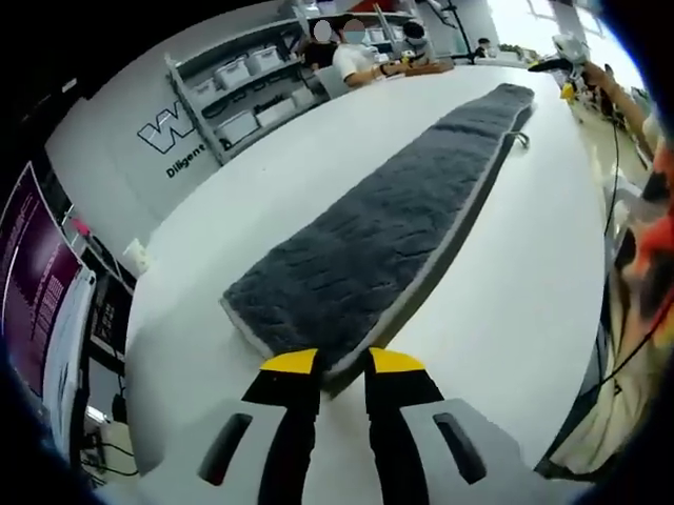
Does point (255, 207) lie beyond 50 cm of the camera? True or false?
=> false
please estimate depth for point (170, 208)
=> About 195.1 cm.
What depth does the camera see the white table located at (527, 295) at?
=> 10.4 cm, roughly.
